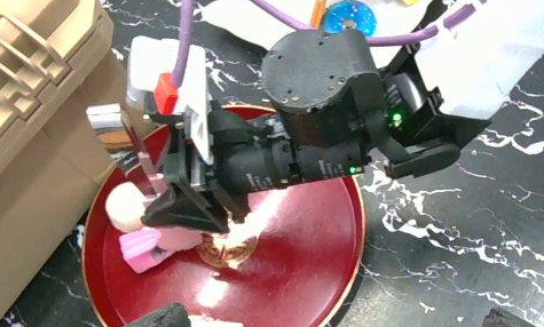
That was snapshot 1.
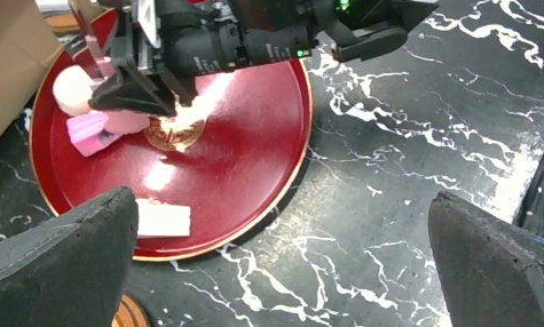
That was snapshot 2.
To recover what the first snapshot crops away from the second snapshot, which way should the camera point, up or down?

Down

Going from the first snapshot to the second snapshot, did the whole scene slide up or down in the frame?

Up

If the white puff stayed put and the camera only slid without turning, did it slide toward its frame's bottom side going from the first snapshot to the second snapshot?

Yes

